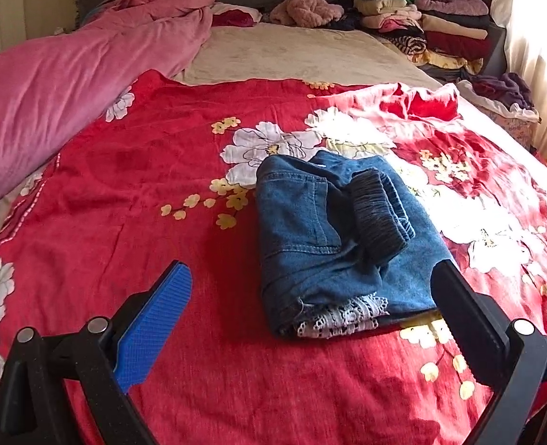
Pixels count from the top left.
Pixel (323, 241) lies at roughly 24.8 centimetres from the camera.
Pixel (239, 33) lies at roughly 119.9 centimetres from the camera.
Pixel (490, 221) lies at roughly 32.0 centimetres from the camera.
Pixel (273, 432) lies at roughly 18.0 centimetres from the camera.
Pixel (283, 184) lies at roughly 29.2 centimetres from the camera.
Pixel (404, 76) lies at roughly 84.5 centimetres from the camera.
